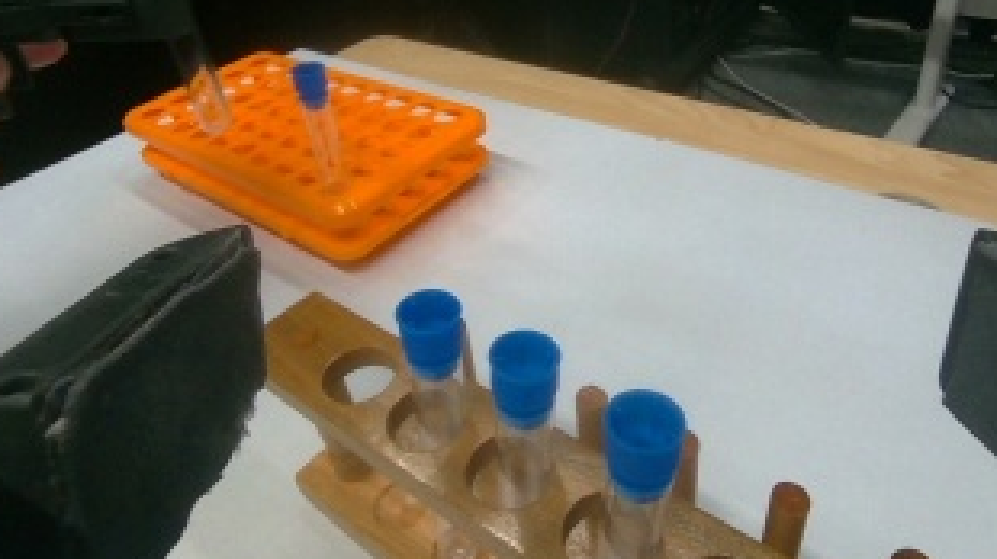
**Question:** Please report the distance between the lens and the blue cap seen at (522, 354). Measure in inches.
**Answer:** 6.2

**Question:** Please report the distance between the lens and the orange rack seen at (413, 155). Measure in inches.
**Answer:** 15.5

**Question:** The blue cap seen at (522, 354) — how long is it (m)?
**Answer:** 0.022

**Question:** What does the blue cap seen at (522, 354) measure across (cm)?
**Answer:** 1.4

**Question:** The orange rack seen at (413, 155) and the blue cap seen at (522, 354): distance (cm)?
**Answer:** 25.4

